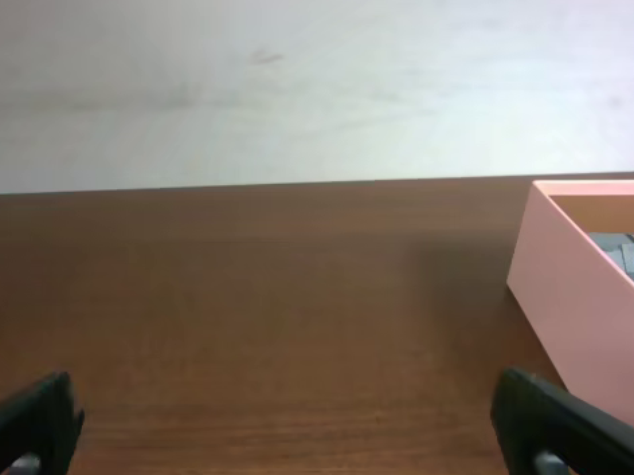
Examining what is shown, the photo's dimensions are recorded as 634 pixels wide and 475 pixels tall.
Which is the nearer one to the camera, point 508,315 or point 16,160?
point 508,315

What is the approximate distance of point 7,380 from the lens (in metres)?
0.314

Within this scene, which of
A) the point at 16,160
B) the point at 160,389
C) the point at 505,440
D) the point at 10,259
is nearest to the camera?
the point at 505,440

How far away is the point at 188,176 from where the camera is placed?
624mm

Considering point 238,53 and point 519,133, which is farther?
point 519,133

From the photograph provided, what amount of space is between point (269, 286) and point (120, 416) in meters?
0.171

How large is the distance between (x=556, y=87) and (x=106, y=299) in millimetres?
593

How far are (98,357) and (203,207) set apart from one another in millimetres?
271

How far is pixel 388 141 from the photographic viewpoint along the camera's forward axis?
60.7 centimetres

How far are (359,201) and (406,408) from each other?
1.046 ft

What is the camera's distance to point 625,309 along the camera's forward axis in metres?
0.249

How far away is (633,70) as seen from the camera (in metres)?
0.570

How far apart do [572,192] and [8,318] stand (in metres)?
0.496

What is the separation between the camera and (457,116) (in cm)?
59.3

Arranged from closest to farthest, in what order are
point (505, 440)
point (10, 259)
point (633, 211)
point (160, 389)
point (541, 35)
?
point (505, 440) → point (160, 389) → point (633, 211) → point (10, 259) → point (541, 35)

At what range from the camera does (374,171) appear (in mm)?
628

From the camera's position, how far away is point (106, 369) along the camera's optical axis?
1.059 ft

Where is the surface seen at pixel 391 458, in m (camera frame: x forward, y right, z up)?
(0.262, 0.044, -0.132)

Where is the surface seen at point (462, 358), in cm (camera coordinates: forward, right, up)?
(33.1, 10.8, -9.1)

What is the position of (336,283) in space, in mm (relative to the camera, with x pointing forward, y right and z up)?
(416, 18, -44)

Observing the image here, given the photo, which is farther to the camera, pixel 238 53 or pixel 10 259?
pixel 238 53

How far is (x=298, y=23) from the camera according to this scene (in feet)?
1.743

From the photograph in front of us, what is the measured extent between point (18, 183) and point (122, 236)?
0.855 feet
